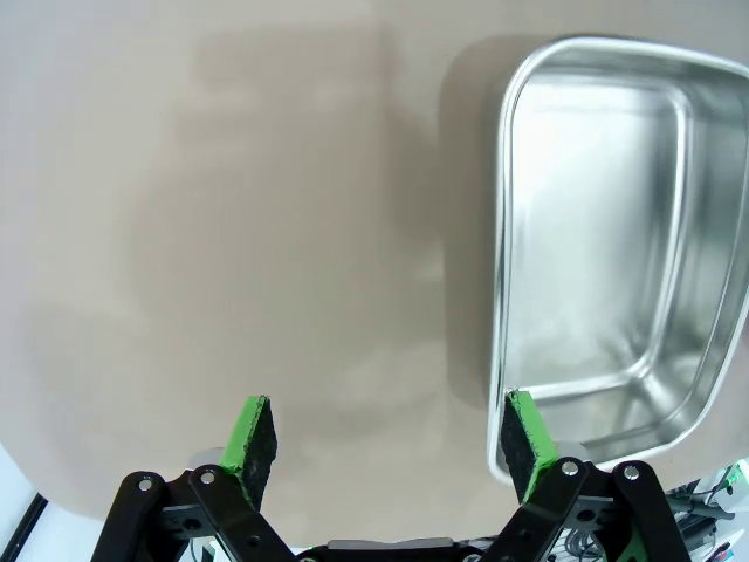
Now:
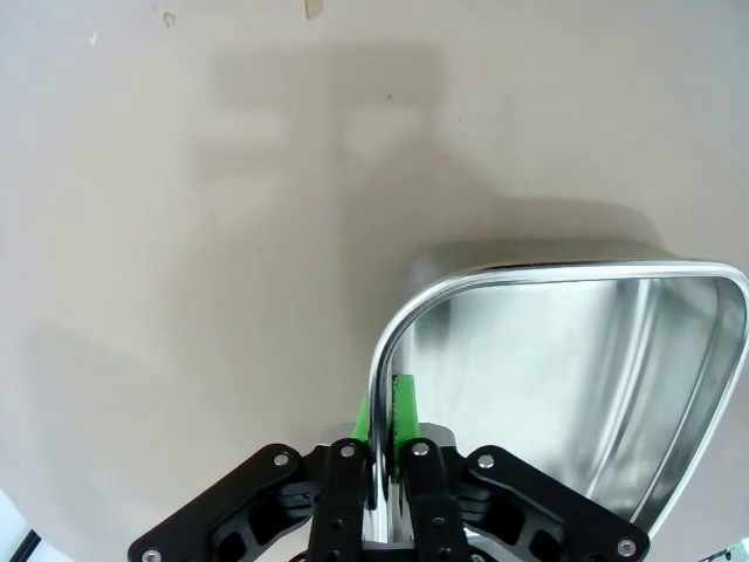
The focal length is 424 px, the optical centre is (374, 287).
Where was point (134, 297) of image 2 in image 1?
[164, 157]
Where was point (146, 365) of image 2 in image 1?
[170, 232]
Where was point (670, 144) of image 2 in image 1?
[652, 18]
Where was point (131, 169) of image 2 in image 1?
[174, 30]
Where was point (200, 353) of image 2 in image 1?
[230, 208]
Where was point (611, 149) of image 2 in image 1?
[603, 16]
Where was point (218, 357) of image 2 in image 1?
[248, 210]
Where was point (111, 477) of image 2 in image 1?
[120, 383]
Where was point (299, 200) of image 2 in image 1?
[337, 46]
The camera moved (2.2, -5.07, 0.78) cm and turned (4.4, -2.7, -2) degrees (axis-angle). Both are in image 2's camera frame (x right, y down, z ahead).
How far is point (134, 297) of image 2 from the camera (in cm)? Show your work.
In image 1: (164, 157)
Lens distortion: too large to triangulate
Depth by eye ≈ 16.2 cm
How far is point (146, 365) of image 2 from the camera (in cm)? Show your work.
In image 1: (170, 232)
Lens distortion: too large to triangulate
Depth by eye ≈ 17.6 cm
